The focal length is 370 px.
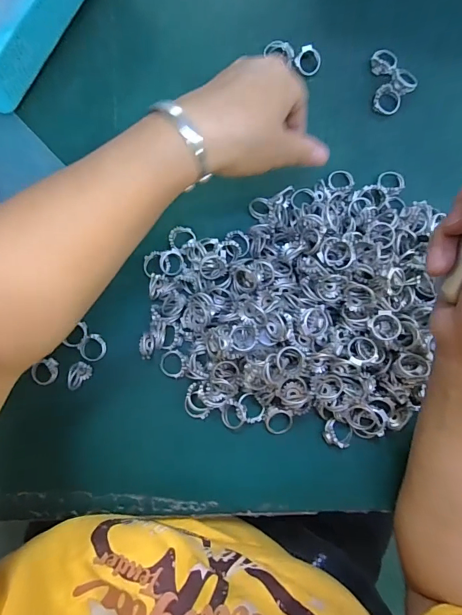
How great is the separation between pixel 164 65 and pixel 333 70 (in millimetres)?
153

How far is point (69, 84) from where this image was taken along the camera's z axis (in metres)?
0.338

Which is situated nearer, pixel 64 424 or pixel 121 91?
pixel 64 424

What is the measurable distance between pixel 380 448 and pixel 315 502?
0.065 m

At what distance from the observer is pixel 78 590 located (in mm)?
177

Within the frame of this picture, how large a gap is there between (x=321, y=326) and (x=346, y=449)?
99 millimetres

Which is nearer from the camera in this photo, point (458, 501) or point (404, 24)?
point (458, 501)

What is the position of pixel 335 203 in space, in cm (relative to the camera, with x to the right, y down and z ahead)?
(8.7, -8.7, 30.9)

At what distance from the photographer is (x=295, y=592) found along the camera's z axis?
8.55 inches

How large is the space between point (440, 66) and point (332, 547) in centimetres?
43.6

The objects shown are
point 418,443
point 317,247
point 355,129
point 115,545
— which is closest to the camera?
point 115,545

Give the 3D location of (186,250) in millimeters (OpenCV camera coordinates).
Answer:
(-37, -47, 308)

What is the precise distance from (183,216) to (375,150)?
0.580 feet

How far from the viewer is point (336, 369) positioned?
0.904ft

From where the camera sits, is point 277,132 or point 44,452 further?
point 44,452

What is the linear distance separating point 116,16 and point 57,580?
43.5 centimetres

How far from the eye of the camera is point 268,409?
0.287m

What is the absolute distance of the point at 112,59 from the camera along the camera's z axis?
34.0 centimetres

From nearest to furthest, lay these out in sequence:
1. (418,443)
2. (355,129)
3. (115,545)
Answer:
(115,545), (418,443), (355,129)

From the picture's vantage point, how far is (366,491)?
286mm

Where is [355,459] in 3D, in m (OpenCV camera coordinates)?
(0.096, 0.117, 0.286)

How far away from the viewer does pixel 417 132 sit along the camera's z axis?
1.044 ft

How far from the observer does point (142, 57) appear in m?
0.341
